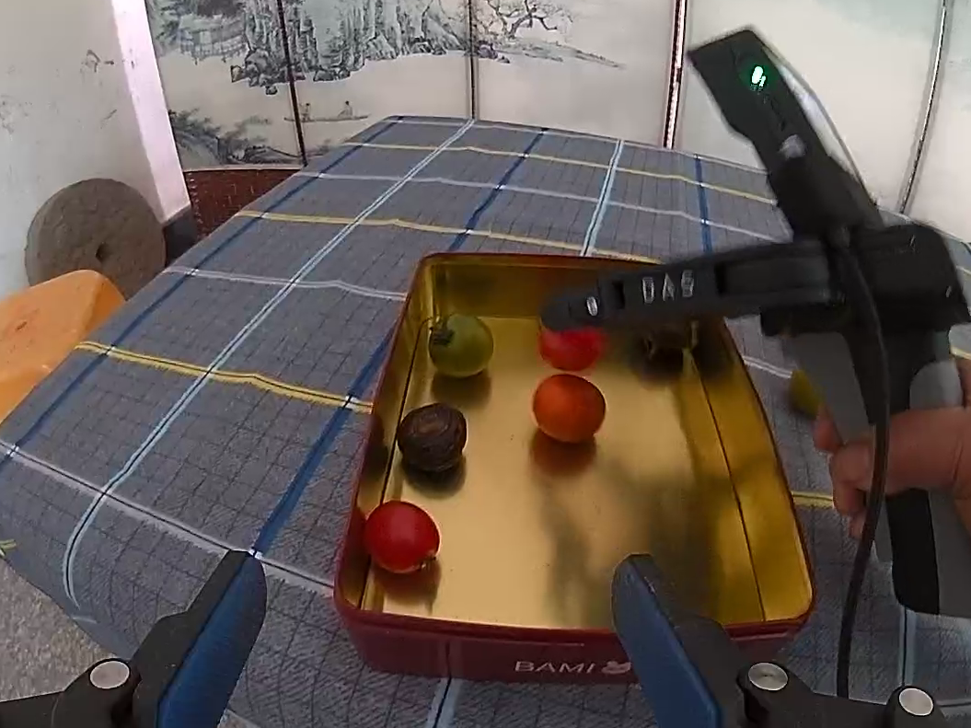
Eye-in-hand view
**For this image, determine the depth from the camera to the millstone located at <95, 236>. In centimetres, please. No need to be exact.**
135 centimetres.

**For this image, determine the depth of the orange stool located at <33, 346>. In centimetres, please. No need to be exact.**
68 centimetres.

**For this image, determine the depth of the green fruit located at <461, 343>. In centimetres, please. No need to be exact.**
31 centimetres.

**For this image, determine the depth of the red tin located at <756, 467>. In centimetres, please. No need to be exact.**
23 centimetres.

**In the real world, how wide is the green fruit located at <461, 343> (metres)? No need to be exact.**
0.04 metres.

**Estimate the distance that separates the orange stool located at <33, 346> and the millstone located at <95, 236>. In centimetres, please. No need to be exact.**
87 centimetres.

